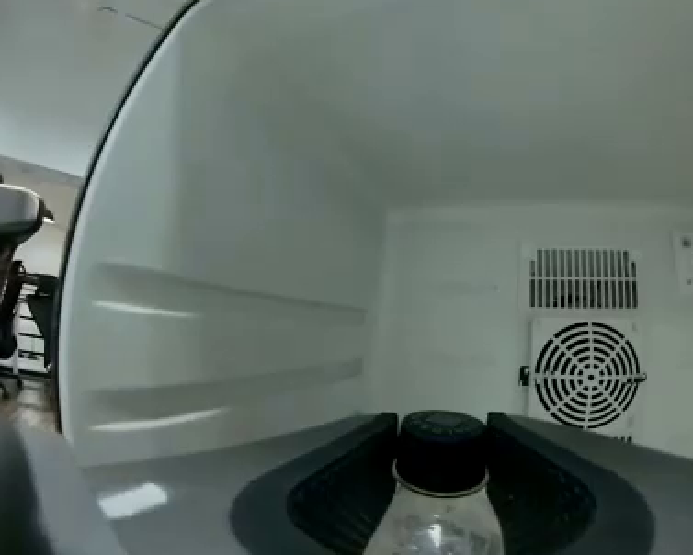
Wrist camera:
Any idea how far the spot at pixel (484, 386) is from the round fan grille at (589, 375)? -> ~0.078 meters
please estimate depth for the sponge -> I can't spot any sponge.
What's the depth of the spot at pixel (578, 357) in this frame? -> That's 0.143 meters.
